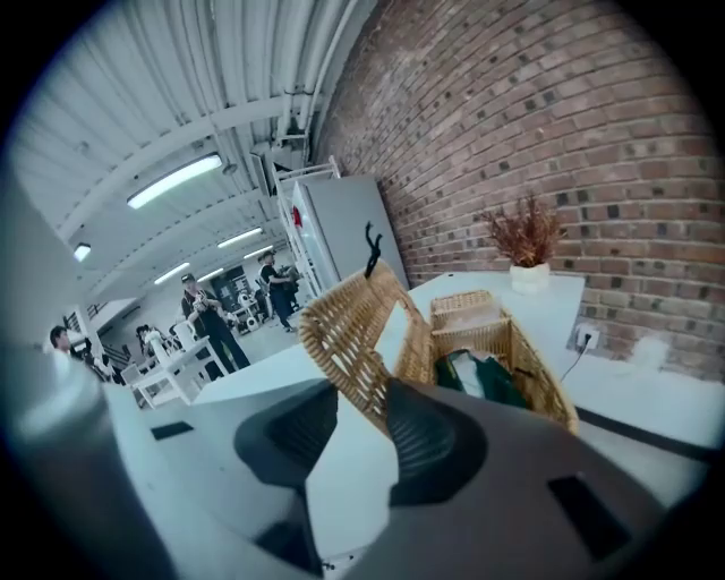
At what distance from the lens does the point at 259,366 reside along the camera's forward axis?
1.767 feet

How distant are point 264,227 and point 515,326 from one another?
5.206m

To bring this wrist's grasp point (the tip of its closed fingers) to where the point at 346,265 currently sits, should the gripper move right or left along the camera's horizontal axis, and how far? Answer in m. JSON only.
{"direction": "left", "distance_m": 0.106}

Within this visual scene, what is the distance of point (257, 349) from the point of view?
2.928 meters

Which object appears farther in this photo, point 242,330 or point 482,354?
point 242,330

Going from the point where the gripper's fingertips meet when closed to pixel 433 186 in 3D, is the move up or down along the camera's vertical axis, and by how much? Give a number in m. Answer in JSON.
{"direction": "up", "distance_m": 0.635}

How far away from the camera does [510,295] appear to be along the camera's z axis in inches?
15.79

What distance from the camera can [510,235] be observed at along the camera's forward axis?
0.326 meters

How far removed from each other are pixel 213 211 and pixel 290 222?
2555 mm

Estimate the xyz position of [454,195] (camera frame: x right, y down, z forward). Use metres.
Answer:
(0.454, -0.485, 0.730)

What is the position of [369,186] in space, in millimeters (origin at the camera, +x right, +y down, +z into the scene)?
(42, -750, 1096)

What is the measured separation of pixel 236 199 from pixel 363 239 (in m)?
3.161

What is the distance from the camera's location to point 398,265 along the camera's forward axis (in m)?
1.236

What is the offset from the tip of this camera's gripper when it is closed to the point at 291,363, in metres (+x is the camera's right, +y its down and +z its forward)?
(-0.225, 0.174, 0.397)

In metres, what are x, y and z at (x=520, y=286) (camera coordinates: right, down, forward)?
(0.417, -0.017, 0.362)

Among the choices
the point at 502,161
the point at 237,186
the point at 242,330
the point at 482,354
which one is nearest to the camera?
the point at 482,354

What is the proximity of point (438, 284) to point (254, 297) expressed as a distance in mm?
5069

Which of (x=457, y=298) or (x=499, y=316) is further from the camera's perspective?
(x=457, y=298)

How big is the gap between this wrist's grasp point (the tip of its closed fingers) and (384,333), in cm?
39.5

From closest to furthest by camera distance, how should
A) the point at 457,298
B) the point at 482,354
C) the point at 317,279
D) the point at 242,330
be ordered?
the point at 482,354 → the point at 457,298 → the point at 317,279 → the point at 242,330

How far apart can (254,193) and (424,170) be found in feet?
10.979

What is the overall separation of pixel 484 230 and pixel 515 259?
429mm

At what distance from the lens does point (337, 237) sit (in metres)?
1.035

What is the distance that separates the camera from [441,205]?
2.718ft

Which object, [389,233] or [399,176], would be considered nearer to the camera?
[399,176]

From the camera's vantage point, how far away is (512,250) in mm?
339

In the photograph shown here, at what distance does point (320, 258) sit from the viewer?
3.630 ft
